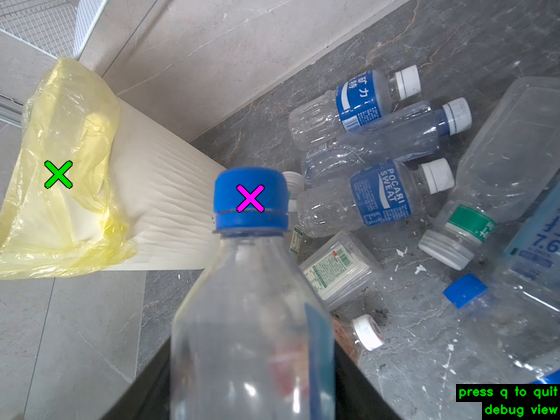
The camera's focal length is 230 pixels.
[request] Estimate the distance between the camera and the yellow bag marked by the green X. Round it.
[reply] 22 cm.
